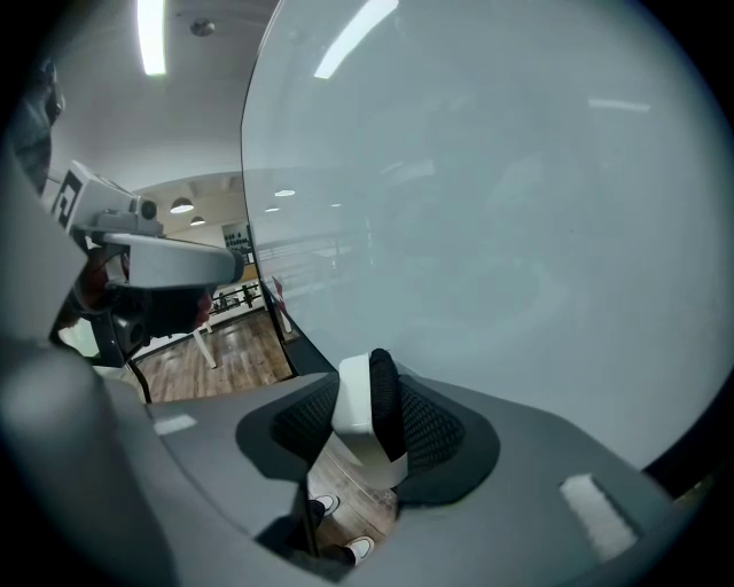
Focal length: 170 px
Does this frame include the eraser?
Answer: Yes
